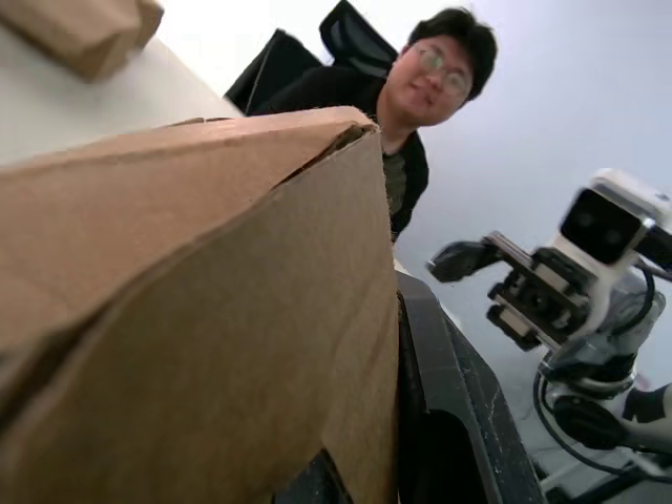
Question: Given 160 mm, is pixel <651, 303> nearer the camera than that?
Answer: No.

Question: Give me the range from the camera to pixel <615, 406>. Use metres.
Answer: 0.384 m.

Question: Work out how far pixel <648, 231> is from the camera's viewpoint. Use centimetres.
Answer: 23.1 cm.

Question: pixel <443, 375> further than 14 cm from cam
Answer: No.

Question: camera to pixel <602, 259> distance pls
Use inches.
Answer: 9.6 in.

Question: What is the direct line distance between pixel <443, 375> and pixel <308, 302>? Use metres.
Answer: 0.024 m.

